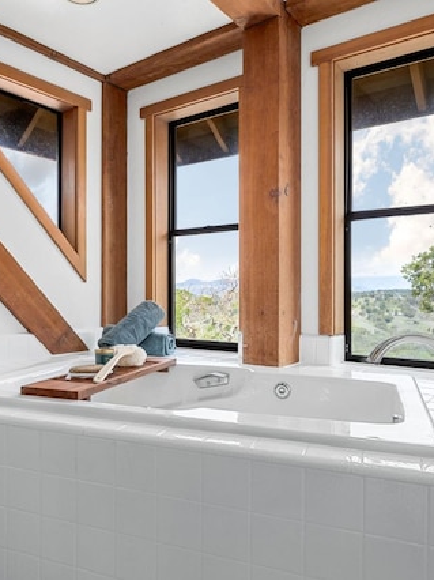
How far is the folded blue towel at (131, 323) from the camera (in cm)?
246.1
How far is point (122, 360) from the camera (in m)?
2.020
